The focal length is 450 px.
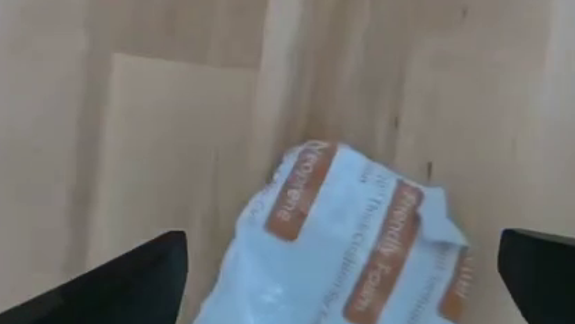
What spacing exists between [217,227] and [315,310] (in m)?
0.038

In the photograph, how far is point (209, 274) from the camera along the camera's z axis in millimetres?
135

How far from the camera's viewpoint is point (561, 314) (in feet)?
0.270

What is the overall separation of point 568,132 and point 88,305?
0.139 m

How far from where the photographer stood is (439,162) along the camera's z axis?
0.445 feet

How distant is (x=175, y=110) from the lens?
0.134 metres

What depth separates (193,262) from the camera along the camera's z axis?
135 millimetres

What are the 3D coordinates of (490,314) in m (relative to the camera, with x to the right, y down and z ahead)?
(0.063, 0.048, 0.137)

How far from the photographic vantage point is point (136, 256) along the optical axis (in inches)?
3.67

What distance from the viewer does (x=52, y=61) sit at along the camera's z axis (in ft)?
0.437

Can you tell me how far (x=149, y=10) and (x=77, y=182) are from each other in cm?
5.5

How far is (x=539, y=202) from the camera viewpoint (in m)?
0.136

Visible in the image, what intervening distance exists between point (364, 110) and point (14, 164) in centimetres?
10.5

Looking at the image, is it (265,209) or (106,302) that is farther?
(265,209)

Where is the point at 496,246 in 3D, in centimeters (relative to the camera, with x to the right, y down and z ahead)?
(6.5, 2.6, 13.6)

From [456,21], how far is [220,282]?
10.4 cm

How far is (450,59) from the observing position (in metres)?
0.136

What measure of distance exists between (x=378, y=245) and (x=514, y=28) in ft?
0.258

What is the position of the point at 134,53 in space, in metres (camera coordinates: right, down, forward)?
(-0.045, -0.032, 0.134)

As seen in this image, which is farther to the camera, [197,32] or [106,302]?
[197,32]
